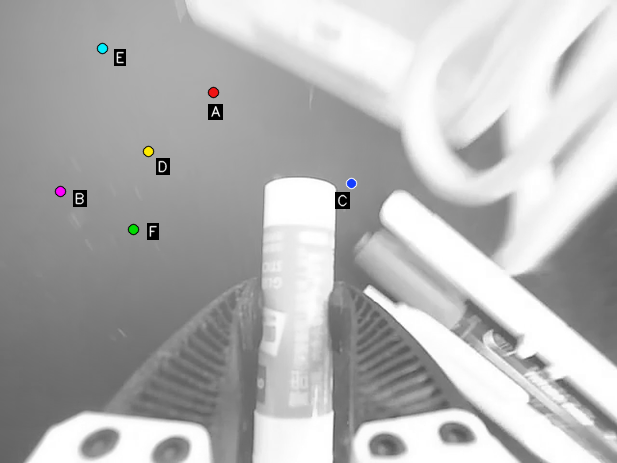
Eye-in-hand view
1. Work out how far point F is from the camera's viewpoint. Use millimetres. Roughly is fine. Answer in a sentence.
Its depth is about 171 millimeters.
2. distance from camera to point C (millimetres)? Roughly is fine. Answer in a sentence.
The camera is 178 millimeters from point C.
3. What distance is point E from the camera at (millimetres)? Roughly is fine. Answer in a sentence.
The camera is 190 millimeters from point E.
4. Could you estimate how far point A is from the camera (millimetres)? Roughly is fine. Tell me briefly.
About 186 millimeters from the camera.
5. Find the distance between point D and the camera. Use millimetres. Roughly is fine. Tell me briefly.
Depth: 179 millimeters.
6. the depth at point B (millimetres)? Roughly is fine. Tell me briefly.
175 millimeters from the camera.
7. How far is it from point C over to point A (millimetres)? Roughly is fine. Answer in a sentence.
That's roughly 70 millimeters.
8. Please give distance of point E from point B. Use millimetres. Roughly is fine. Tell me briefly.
About 65 millimeters apart.
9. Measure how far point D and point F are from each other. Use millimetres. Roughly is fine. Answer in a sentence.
It comes to 32 millimeters.
